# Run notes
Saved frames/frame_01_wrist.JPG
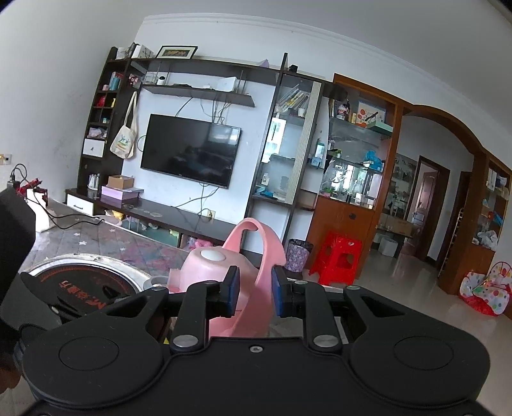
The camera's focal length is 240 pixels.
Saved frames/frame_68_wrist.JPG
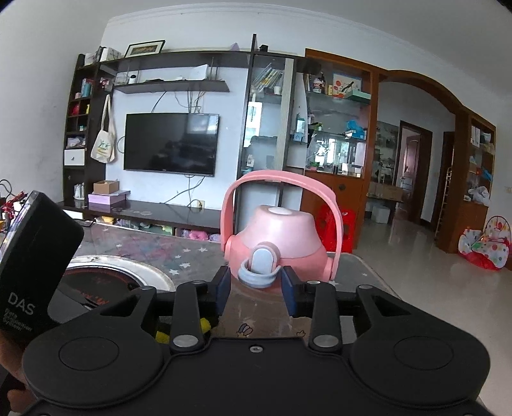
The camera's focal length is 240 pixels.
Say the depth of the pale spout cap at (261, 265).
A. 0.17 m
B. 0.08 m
A

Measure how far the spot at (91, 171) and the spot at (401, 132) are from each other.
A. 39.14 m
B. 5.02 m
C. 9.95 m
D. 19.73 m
B

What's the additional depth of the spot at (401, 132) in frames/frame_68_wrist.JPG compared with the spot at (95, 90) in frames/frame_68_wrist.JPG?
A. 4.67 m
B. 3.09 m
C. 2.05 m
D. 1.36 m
C

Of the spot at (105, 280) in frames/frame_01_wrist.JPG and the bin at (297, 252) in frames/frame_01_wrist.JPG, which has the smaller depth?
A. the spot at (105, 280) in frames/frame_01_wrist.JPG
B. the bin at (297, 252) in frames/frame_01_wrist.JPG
A

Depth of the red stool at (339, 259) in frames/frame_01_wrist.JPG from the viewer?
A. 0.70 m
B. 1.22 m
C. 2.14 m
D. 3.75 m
C

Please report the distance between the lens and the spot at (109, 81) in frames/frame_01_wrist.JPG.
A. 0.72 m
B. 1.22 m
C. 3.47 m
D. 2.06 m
D

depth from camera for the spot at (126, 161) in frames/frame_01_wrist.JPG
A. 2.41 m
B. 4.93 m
A

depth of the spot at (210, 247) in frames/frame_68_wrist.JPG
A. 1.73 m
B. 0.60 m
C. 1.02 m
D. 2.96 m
B

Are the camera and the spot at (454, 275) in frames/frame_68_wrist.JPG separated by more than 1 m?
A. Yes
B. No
A

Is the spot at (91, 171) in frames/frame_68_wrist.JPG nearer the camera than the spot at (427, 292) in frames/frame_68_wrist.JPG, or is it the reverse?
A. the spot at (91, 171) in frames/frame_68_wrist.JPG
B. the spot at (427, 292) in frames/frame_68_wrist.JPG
B

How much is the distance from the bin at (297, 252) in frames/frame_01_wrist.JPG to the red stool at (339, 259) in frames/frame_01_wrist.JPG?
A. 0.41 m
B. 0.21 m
A

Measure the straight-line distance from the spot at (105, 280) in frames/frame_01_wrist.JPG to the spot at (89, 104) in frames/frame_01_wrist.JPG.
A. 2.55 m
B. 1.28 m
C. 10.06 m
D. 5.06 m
A

